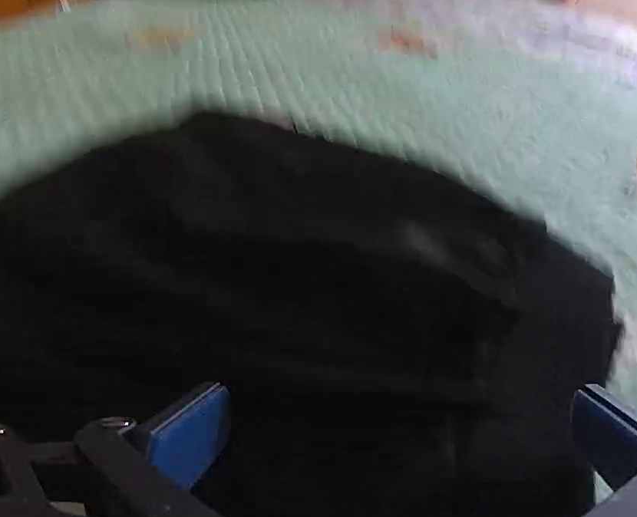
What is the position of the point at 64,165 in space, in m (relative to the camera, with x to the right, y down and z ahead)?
(-0.141, -0.050, 0.292)

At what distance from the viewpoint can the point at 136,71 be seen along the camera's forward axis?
22.04 inches

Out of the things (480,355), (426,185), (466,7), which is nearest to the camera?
(480,355)

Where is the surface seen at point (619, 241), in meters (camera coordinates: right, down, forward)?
(0.194, -0.011, 0.336)

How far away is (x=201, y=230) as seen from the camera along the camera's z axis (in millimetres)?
245

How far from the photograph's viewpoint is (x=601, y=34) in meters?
1.078

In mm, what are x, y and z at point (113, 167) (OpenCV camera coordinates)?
(-108, -46, 285)

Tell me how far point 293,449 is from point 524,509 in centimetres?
6.9

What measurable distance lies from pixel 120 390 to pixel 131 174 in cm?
13.3

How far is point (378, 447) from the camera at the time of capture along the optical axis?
159mm

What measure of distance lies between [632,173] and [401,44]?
0.403m

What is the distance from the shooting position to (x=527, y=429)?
0.164 m

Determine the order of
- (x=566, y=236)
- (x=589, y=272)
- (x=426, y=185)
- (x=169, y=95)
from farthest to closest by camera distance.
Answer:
(x=169, y=95) > (x=566, y=236) > (x=426, y=185) > (x=589, y=272)

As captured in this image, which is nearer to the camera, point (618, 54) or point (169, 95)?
point (169, 95)

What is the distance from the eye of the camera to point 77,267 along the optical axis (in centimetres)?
22.7

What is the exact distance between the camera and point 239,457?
0.165 meters

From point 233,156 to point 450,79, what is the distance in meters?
0.395

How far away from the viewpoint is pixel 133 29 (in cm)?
71.0

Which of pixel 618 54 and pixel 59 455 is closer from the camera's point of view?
pixel 59 455

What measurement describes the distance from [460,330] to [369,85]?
418 mm

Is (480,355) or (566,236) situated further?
(566,236)

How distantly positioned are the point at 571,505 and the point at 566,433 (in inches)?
1.03

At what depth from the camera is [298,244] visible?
0.226 m
